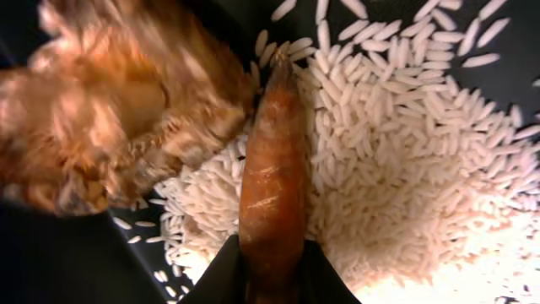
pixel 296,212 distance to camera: 76 millimetres
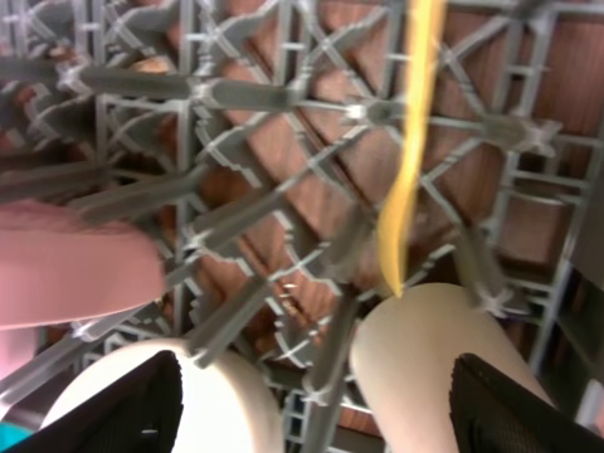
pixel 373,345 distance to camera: 182 millimetres
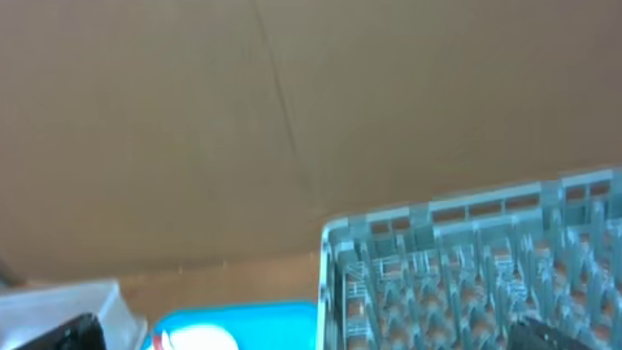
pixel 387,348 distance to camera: 549 millimetres
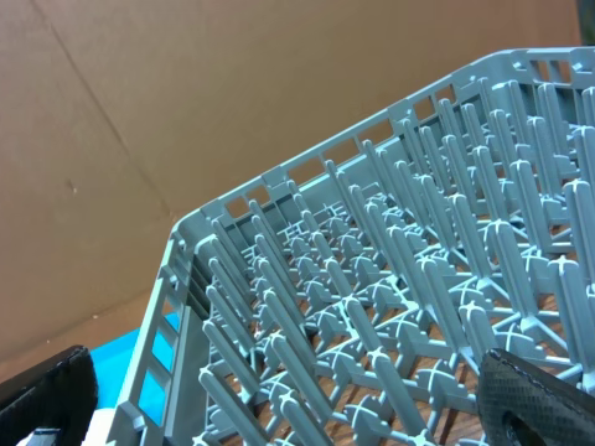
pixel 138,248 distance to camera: 629 millimetres
